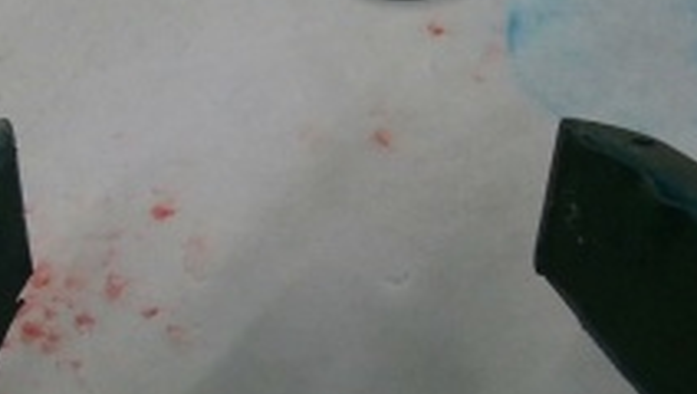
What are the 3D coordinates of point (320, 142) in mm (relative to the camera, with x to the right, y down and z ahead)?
(-6, -11, 144)

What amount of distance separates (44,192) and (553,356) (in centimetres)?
10.3

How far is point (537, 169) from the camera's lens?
138 mm

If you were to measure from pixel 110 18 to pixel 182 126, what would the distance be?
3.9 centimetres

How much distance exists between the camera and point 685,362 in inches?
3.25

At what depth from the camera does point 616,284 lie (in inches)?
3.63

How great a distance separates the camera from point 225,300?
12.9 centimetres

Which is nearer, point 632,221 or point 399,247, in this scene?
point 632,221

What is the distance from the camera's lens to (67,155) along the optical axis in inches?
5.80

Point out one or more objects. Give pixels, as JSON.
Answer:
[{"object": "faint blue ring", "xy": [639, 31]}]

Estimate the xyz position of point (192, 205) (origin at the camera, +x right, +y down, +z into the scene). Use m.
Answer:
(-0.031, 0.002, 0.139)

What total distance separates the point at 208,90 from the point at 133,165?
2.3 cm

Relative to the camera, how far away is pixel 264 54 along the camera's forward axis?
15.6 centimetres

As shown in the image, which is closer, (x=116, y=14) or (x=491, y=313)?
(x=491, y=313)

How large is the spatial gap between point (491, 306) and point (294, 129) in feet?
0.171

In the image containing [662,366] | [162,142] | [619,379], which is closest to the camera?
[662,366]

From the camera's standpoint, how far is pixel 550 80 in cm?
14.8

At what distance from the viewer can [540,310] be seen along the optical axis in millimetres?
125
